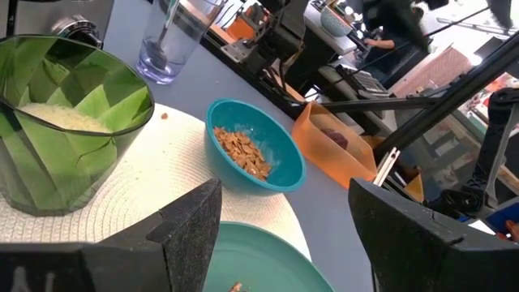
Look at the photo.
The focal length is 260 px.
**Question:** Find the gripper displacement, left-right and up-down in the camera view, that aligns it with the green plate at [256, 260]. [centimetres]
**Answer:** Left: 1.6 cm, down: 15.5 cm

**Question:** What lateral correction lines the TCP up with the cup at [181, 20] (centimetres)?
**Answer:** Left: 11.9 cm

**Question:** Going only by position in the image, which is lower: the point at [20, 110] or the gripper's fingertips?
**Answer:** The gripper's fingertips

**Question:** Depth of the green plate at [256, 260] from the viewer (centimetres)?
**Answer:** About 28.2 cm

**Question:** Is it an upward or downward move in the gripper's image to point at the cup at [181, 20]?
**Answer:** Up

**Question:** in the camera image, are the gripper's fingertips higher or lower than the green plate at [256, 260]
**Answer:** Higher

